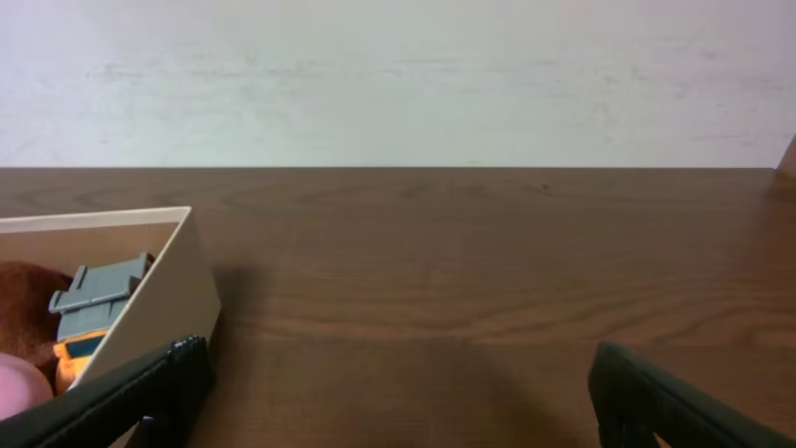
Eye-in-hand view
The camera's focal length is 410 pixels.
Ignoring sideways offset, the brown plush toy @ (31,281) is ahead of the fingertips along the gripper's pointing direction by 0.156 m.
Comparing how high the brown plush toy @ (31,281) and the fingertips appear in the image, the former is higher.
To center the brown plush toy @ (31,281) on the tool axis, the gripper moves 0.247 m to the left and 0.078 m down.
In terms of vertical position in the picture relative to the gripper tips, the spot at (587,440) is further down.
